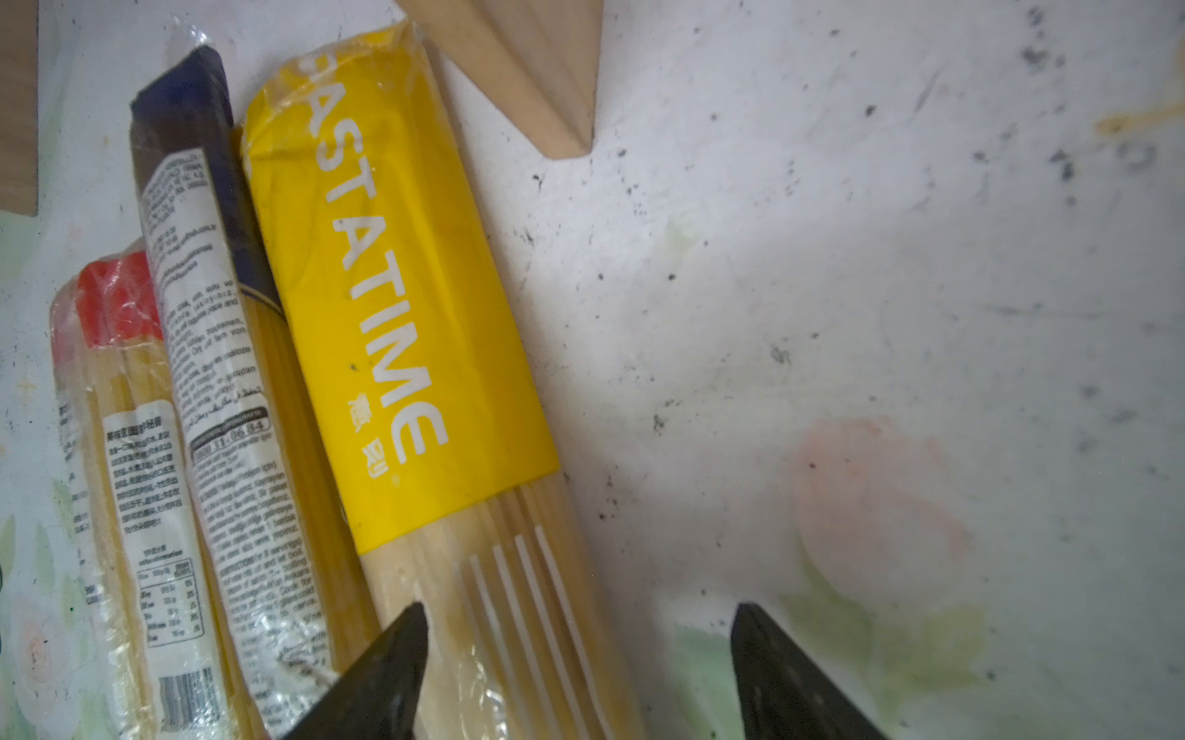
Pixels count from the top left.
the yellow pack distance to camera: 109 millimeters
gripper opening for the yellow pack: 65 millimeters
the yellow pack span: 139 millimeters
